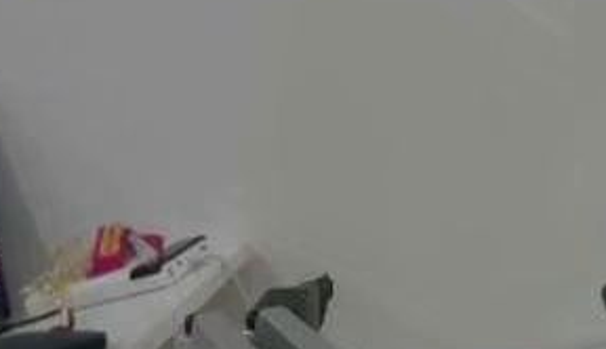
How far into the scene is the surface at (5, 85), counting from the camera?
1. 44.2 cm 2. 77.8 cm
2. 77.8 cm

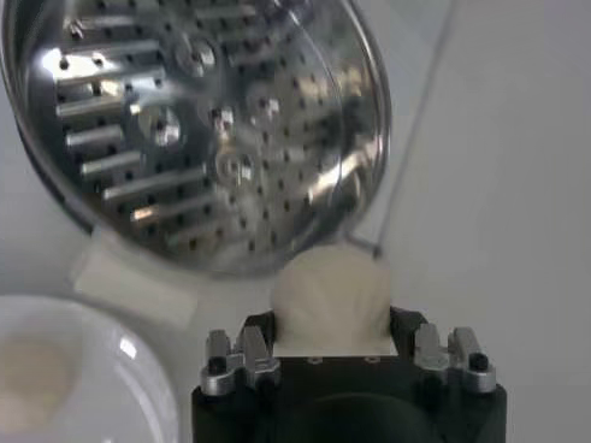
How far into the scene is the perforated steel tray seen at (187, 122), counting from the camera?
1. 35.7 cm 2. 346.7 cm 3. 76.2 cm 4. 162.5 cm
1. 35.7 cm

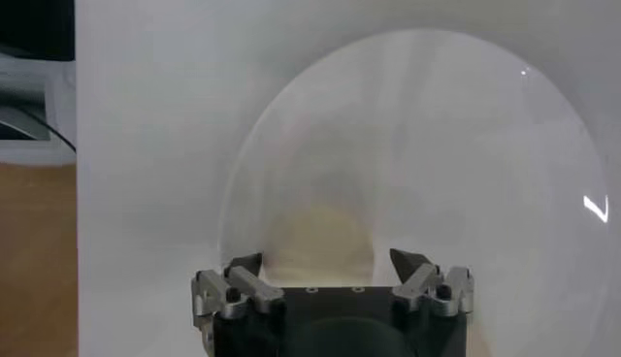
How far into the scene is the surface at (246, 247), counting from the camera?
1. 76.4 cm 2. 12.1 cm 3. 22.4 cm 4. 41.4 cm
3. 22.4 cm

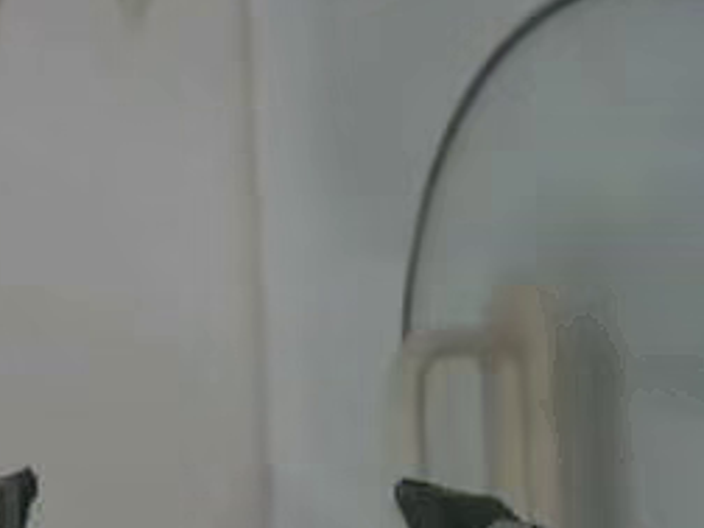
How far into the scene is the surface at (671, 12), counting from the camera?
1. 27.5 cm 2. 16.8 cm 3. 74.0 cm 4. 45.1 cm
1. 27.5 cm

